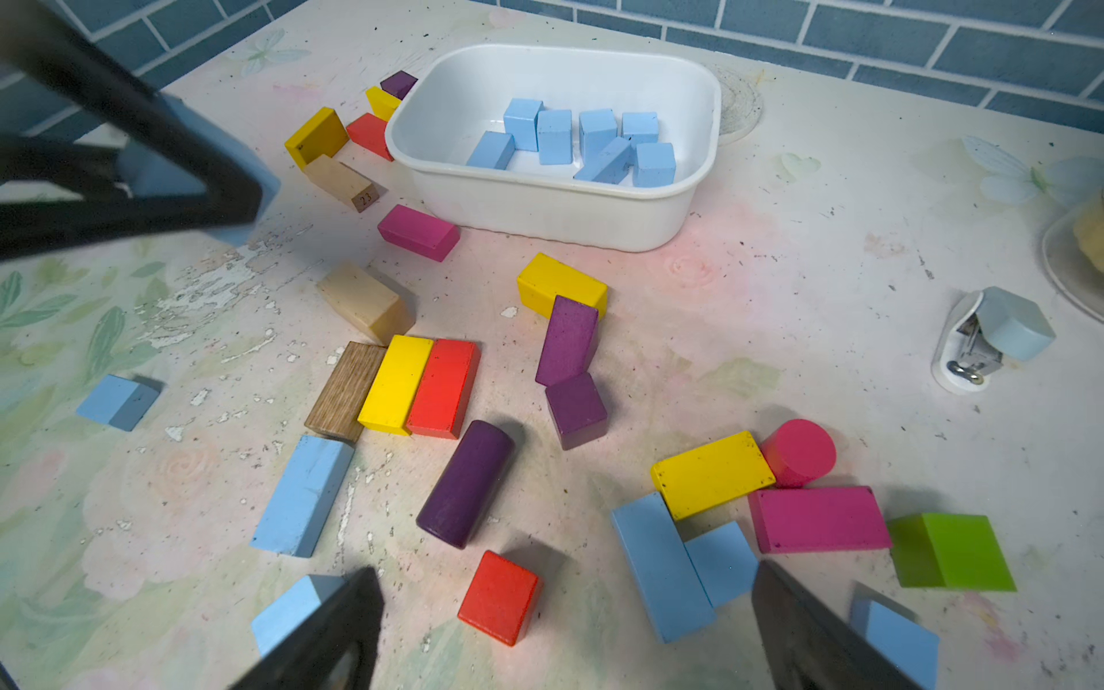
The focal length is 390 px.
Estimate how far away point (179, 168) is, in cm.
11.1
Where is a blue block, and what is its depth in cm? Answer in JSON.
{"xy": [676, 602], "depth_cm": 18.6}
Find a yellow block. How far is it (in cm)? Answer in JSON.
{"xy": [722, 470], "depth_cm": 21.3}
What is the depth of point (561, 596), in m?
0.203
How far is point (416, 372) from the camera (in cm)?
25.3
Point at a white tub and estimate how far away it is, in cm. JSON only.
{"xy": [523, 199], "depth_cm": 28.3}
